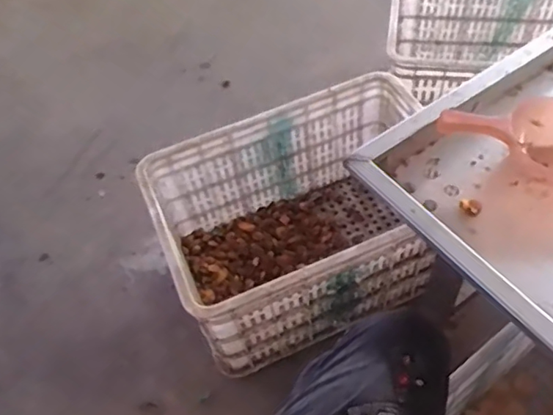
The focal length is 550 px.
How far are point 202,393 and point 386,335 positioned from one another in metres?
0.527

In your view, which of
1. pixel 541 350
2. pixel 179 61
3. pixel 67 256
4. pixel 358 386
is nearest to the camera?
pixel 358 386

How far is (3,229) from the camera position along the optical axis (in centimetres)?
138.6

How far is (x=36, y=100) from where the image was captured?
161.4cm

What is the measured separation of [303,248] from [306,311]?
23.4 cm

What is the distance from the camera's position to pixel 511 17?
137.1 cm

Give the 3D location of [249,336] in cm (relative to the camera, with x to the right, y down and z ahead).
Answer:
(-4.6, 22.3, 94.5)

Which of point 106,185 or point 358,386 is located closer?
point 358,386

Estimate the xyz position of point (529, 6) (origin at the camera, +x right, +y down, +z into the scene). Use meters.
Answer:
(0.620, -0.492, 1.338)

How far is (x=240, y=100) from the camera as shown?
5.397 feet

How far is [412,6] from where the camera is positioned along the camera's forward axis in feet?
4.546

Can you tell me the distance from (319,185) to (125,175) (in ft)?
1.620

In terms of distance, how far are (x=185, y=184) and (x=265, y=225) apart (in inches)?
8.19

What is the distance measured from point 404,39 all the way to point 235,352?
0.952m

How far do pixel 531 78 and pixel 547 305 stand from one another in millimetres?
410

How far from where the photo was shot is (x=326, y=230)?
1200 millimetres

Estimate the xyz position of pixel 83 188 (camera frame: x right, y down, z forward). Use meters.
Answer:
(-0.485, -0.047, 1.395)

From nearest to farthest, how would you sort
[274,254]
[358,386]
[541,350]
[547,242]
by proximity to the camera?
1. [358,386]
2. [547,242]
3. [541,350]
4. [274,254]

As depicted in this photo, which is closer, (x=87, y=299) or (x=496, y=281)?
(x=496, y=281)

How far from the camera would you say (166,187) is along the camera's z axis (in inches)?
42.38

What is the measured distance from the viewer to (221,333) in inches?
35.29

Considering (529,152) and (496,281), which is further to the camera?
(529,152)

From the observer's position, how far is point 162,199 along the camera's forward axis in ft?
3.576
